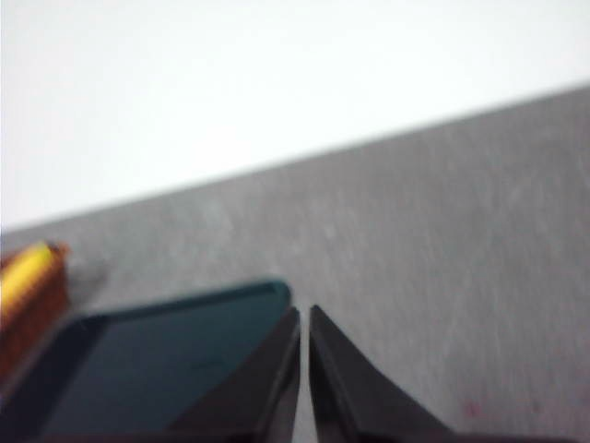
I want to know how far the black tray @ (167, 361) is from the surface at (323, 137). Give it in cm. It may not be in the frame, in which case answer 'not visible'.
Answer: 47.0
